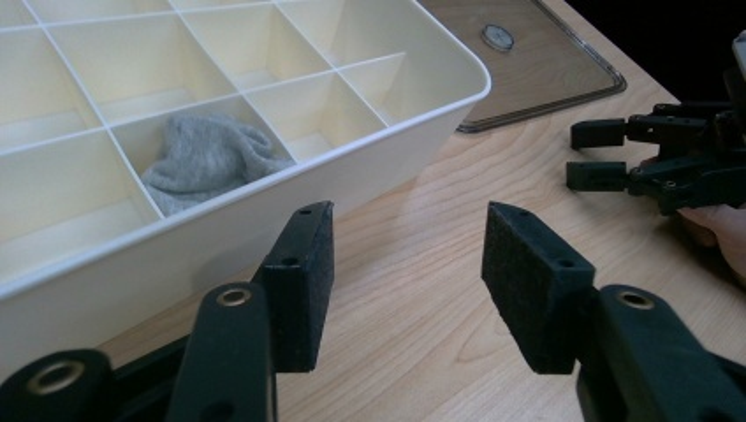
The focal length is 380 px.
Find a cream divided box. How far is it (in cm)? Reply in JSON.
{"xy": [345, 74], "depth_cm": 21.8}
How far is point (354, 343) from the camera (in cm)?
18.4
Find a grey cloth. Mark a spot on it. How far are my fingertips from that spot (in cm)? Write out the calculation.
Where the fingertips would meet: pixel (405, 236), depth ≈ 11.4 cm
Grey cloth: pixel (219, 155), depth ≈ 15.8 cm
Ahead = object depth - fingertip depth = 15.8 - 11.4 = 4.4 cm
Right of the fingertips ≈ -7.4 cm
Down from the fingertips ≈ -3.1 cm
Straight-line distance = √(ahead² + right² + down²) = √(4.4² + (-7.4)² + (-3.1)²) = 9.2 cm
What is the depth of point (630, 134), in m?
0.31
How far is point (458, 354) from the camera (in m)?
0.20
